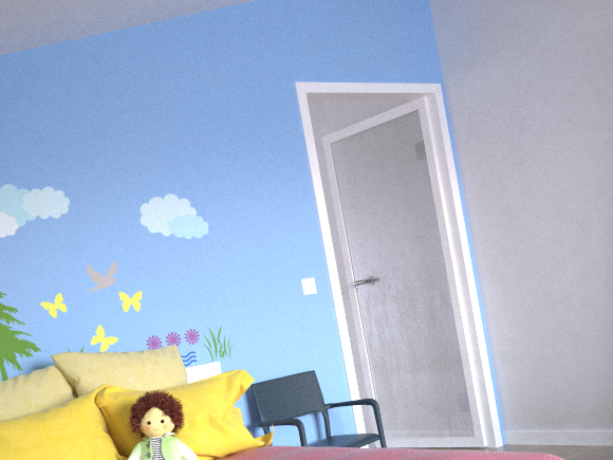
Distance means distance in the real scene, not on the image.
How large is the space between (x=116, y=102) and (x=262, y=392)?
1.48 metres

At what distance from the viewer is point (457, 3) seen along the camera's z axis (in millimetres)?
5399

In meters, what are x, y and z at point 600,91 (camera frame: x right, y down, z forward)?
(1.45, -0.68, 4.67)

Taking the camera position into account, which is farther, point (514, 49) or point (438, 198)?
point (438, 198)

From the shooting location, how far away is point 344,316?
481cm

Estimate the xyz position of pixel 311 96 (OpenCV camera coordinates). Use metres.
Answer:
(0.03, -0.69, 5.03)

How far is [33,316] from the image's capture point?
3.90 m

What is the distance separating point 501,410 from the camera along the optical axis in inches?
211

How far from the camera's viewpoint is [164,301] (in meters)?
4.26

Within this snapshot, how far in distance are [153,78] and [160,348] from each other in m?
1.24

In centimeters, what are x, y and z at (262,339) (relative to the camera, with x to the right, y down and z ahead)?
(-21, 53, 451)

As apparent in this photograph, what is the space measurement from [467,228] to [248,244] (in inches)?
59.1

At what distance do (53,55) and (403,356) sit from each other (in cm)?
280

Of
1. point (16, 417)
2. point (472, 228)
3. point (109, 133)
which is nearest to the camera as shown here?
point (16, 417)

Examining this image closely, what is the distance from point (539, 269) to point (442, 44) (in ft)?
4.71

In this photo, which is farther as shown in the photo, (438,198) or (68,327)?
(438,198)

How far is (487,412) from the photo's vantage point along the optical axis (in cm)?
532

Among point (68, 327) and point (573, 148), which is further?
point (573, 148)

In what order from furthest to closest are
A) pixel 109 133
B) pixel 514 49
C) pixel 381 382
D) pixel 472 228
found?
pixel 381 382 > pixel 472 228 > pixel 514 49 > pixel 109 133

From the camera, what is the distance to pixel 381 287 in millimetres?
5900

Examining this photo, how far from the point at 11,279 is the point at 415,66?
2.65m

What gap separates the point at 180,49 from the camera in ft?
14.9

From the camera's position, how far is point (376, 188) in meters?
5.87
